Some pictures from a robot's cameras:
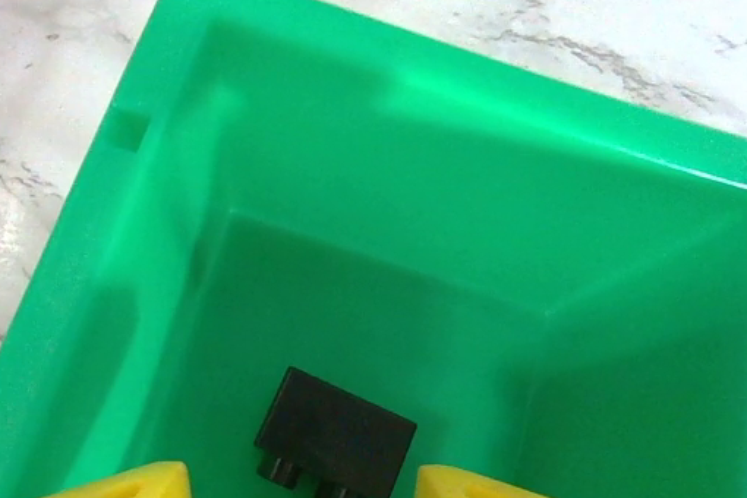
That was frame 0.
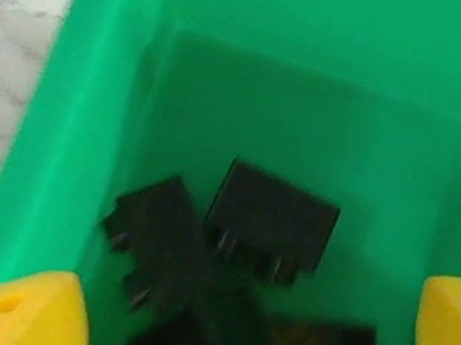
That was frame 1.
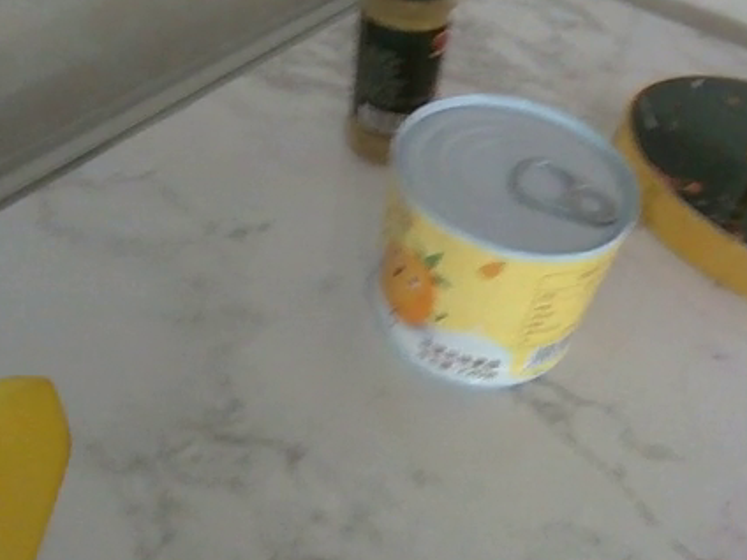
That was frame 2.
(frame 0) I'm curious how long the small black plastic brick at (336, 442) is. Probably 0.03 m.
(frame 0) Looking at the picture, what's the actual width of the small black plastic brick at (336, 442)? 0.02 m
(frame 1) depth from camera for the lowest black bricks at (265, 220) Roughly 0.17 m.
